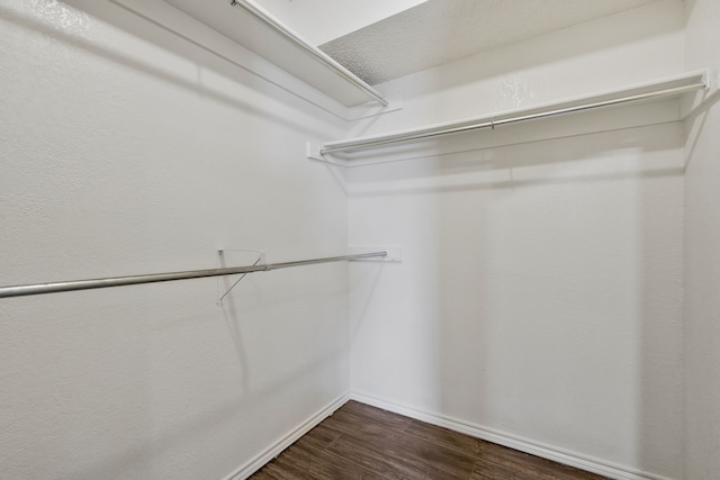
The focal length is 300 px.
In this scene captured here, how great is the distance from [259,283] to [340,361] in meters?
1.03

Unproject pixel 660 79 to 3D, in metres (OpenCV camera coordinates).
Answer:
(1.29, -0.69, 1.29)

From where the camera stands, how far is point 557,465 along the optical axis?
5.54 ft

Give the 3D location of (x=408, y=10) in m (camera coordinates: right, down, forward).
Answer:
(0.25, -1.18, 1.55)

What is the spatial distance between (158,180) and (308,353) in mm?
1381

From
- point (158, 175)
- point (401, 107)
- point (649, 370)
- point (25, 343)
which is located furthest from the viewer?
point (401, 107)

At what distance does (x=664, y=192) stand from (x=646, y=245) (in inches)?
10.7

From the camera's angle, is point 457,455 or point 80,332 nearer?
point 80,332

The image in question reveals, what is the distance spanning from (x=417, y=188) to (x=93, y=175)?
5.72ft

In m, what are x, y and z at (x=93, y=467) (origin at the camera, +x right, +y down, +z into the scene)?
(-0.97, 0.83, 1.11)

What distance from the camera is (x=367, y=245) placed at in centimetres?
238

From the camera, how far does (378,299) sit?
2.33 metres

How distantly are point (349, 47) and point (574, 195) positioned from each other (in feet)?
5.16

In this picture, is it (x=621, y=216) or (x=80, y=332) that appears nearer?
(x=80, y=332)

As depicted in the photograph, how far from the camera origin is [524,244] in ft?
5.95

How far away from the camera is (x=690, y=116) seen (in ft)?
4.59

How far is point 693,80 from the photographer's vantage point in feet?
4.21

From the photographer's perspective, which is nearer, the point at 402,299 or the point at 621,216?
the point at 621,216

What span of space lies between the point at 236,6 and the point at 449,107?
1365mm

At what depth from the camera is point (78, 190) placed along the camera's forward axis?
1.08m

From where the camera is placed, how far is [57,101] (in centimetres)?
104

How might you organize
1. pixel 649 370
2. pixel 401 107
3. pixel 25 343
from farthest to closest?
pixel 401 107 > pixel 649 370 > pixel 25 343

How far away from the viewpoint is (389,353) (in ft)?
7.48
